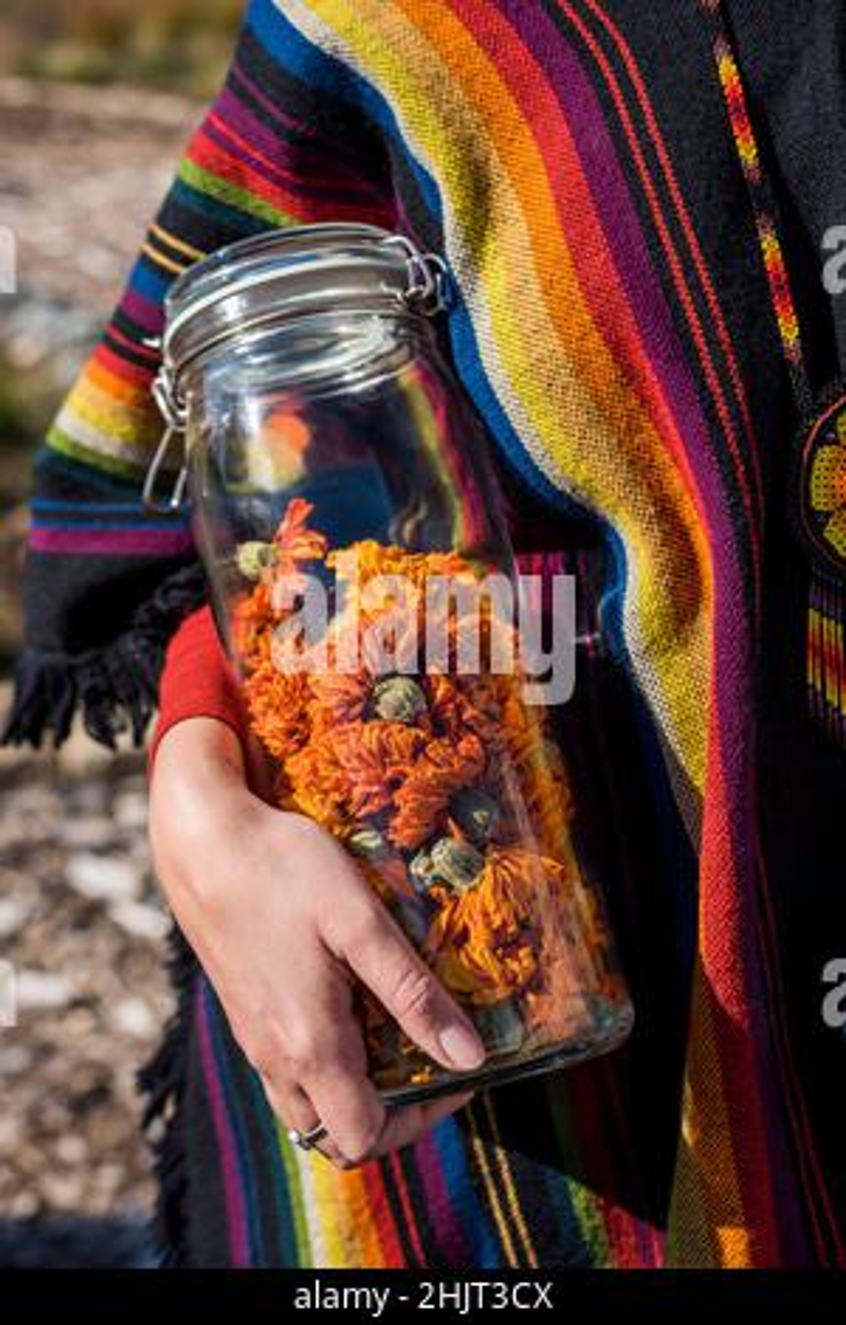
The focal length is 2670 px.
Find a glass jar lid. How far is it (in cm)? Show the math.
Position in the image: (294, 286)
Endpoints: (167, 314), (435, 255)
Apparent size = √((435 − 167)² + (314 − 255)²) = 274 px
Physical size ≈ 9.1 cm
Distance = focal length × physical size ÷ apparent size = 2670 × 9.1 ÷ 274 = 88.7 cm
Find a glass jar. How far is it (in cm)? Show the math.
Position in the image: (393, 630)
Endpoints: (258, 241), (537, 1069)
Apparent size = √((537 − 258)² + (1069 − 241)²) = 874 px
Physical size ≈ 28.7 cm
Distance = focal length × physical size ÷ apparent size = 2670 × 28.7 ÷ 874 = 87.7 cm
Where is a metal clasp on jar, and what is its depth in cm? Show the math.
Position in the image: (167, 441)
Endpoints: (164, 514), (167, 365)
Apparent size = √((167 − 164)² + (514 − 365)²) = 149 px
Physical size ≈ 5.2 cm
Distance = focal length × physical size ÷ apparent size = 2670 × 5.2 ÷ 149 = 93.2 cm
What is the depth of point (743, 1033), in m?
0.905
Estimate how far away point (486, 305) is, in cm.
89.1
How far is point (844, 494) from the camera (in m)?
0.863
